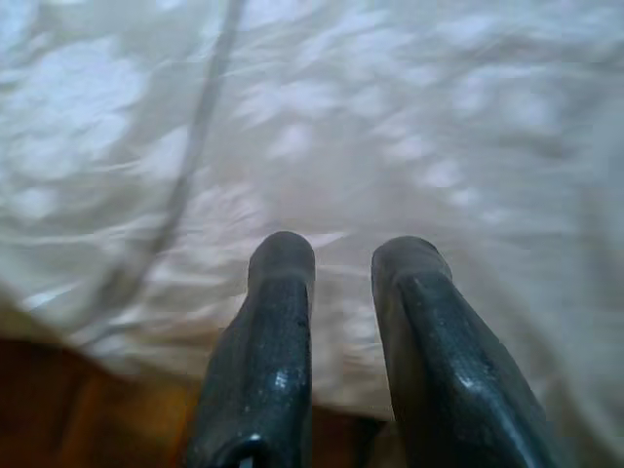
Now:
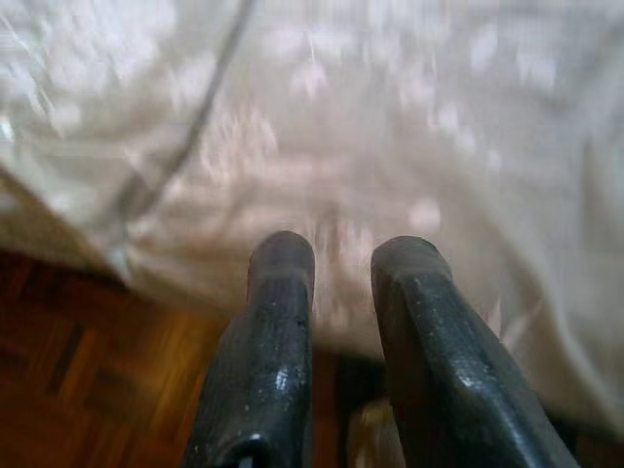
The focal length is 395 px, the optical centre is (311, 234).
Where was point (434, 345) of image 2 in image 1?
on the gripper
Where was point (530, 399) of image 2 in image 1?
on the gripper
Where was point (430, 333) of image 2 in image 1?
on the gripper
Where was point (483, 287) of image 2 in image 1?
hidden
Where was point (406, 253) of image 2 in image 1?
on the gripper
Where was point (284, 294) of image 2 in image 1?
on the gripper
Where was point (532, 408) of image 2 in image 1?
on the gripper
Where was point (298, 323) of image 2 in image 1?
on the gripper
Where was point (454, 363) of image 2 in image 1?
on the gripper
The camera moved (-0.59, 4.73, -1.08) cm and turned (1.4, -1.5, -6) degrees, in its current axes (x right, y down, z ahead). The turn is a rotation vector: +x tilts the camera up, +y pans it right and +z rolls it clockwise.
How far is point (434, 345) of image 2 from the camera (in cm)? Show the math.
In image 1: it moves with the camera, so can't triangulate
Estimated depth ≈ 6.0 cm
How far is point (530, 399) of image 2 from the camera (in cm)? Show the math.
In image 1: it moves with the camera, so can't triangulate
Estimated depth ≈ 5.6 cm
